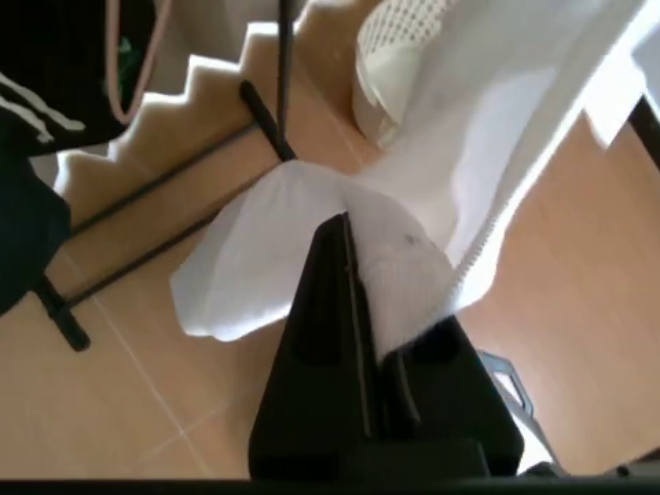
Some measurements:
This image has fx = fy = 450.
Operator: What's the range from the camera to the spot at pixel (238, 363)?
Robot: ~1.27 m
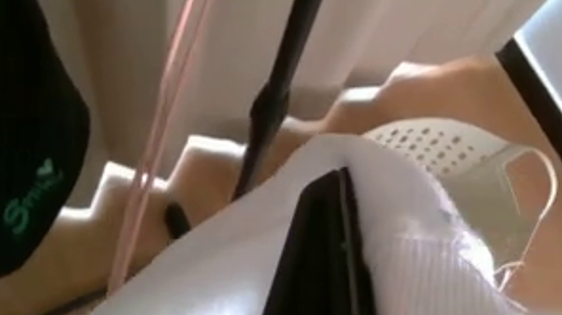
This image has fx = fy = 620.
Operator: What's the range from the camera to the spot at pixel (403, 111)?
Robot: ~1.63 m
